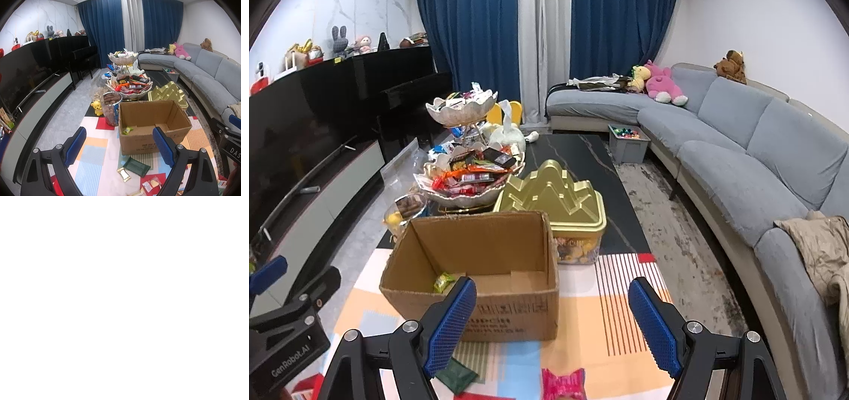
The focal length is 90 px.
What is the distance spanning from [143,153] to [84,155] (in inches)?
9.67

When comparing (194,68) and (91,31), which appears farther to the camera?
(91,31)

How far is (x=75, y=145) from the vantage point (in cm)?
7.9

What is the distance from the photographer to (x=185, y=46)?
173.1 cm

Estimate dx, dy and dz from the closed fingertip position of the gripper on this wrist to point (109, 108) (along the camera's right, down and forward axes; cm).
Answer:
(-4.0, -1.0, 24.6)

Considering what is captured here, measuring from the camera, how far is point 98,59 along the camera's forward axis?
2.389m

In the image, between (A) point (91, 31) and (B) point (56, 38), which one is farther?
(A) point (91, 31)

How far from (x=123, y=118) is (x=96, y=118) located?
18.2 cm

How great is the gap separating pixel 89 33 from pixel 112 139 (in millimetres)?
2793

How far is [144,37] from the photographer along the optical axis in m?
1.994

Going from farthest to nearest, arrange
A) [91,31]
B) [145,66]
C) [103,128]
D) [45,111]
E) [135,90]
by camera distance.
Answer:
1. [91,31]
2. [145,66]
3. [45,111]
4. [135,90]
5. [103,128]

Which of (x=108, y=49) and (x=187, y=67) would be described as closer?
(x=187, y=67)

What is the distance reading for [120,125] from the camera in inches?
10.99

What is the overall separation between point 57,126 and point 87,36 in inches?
98.10

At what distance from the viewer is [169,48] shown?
1.927m

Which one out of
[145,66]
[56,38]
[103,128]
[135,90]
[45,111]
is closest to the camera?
[103,128]

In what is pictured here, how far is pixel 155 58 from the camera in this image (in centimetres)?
160.9

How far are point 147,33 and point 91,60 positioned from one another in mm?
1671

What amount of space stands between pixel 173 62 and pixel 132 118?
5.872 feet

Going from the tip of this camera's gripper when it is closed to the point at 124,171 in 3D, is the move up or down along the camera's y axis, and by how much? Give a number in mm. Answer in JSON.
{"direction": "down", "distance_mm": 213}

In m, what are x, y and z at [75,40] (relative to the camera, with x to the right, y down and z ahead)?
(-1.024, -1.438, 1.609)

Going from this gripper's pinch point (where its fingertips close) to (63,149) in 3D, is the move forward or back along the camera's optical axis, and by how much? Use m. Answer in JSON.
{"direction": "back", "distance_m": 0.065}

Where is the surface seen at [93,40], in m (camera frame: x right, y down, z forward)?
(-0.751, -1.781, 2.132)

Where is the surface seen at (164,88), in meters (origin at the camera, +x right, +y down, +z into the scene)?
(0.206, -0.065, 0.382)

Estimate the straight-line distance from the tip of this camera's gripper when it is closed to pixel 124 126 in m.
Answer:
0.301

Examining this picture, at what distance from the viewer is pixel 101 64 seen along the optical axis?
98.78 inches

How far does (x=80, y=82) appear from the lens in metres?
1.939
